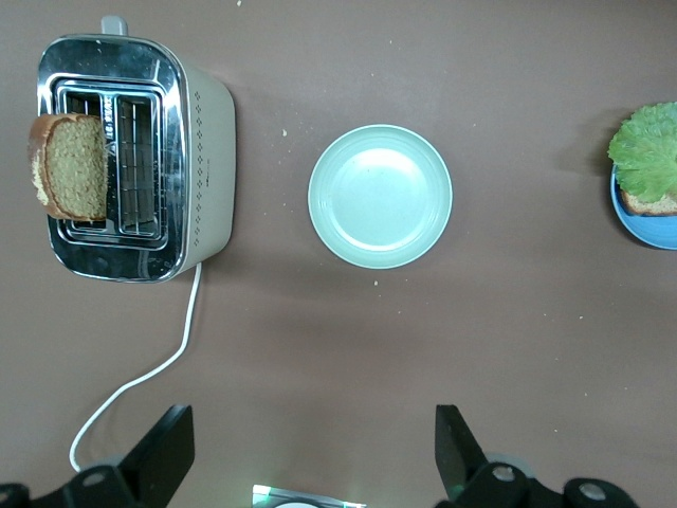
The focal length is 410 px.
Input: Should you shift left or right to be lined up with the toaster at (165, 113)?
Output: Left.
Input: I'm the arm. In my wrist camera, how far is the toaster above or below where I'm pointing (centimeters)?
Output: 18.4 cm up.
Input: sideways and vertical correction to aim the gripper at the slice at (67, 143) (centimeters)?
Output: 25.6 cm to the left, then 15.3 cm up.
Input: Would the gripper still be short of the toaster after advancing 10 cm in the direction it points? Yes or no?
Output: Yes.
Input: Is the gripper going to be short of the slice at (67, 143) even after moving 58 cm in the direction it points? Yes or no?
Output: No.
